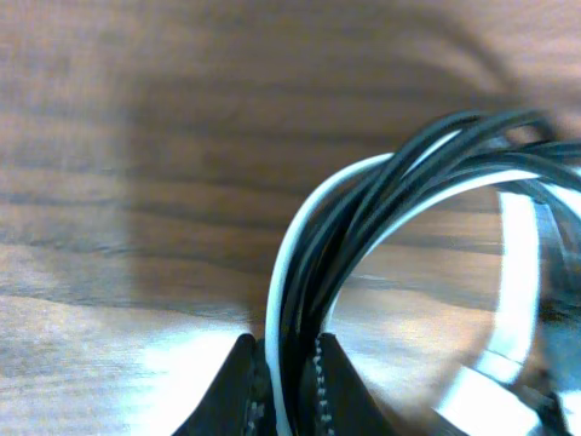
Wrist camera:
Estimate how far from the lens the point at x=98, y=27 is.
roughly 9.7 cm
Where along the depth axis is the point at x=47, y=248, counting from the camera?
roughly 10.4 cm
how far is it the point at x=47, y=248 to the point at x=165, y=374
roughly 4.8 cm
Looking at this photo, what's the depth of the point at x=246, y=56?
roughly 10.3 cm
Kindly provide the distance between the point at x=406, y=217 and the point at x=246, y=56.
roughly 6.2 cm
